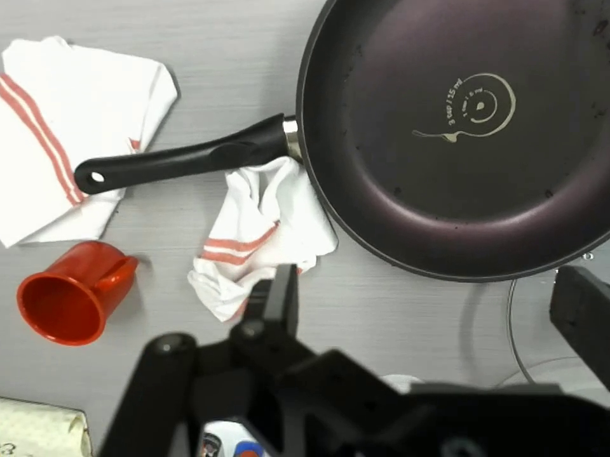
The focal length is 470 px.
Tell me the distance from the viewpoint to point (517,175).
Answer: Roughly 0.439 m.
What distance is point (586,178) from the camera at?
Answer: About 0.424 m from the camera.
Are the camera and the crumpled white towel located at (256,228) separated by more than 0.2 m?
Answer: Yes
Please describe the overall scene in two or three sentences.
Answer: The photograph shows a grey surface from above, with a large dark frying pan at the upper right and its black handle extending to the left. Two white cloths with red stripes lie near the handle, and a red mug rests on its side at the left. A black gripper occupies the lower part of the view, partly hiding other items along the bottom edge.
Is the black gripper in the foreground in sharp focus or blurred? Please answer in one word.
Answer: Blurred
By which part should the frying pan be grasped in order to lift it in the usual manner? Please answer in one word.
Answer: Handle
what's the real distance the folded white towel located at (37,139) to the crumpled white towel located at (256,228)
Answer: That's roughly 0.250 m.
